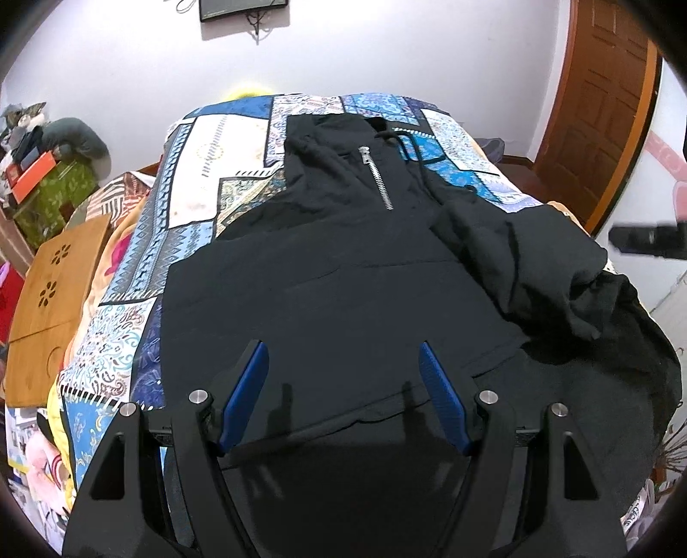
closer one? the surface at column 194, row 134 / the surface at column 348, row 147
the surface at column 348, row 147
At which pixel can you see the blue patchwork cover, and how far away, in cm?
column 206, row 180, 36.8 cm
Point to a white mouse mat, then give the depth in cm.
I can't tell, because I don't see any white mouse mat.
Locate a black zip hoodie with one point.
column 343, row 279
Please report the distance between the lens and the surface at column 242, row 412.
7.8 cm
